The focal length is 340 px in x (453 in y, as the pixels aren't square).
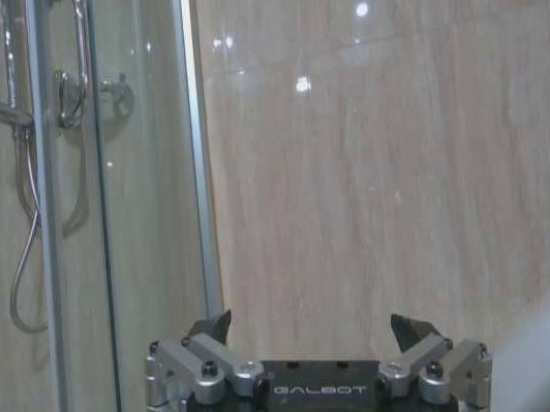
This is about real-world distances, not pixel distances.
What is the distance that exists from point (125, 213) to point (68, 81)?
0.160 m

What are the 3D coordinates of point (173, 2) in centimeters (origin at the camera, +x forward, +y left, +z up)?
(89.0, 26.2, 39.3)

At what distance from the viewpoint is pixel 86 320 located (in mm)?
446

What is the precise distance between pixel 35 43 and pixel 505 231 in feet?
2.964

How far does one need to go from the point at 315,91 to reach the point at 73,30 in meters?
0.531

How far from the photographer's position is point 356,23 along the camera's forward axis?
33.62 inches

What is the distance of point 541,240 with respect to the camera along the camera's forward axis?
28.09 inches

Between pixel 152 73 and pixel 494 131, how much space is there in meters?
0.783

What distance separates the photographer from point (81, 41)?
1.633 feet

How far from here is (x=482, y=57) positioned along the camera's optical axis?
2.571 feet

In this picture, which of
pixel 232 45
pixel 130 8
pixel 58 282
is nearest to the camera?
pixel 58 282

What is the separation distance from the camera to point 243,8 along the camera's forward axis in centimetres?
91.6

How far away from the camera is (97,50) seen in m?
0.528

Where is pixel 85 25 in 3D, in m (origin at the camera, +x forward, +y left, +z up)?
(0.501, 0.271, 0.194)

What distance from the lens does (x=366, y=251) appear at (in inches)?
31.16

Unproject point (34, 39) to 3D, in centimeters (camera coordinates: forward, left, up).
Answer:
(45.5, 30.9, 16.0)

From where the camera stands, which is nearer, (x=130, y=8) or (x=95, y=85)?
(x=95, y=85)

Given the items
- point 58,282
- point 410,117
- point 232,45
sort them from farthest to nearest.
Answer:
1. point 232,45
2. point 410,117
3. point 58,282

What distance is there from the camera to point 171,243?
69.9 centimetres

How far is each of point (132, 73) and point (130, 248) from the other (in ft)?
0.824

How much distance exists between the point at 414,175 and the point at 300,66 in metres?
0.354

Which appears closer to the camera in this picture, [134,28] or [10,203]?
[134,28]

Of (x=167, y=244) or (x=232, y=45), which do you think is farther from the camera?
(x=232, y=45)
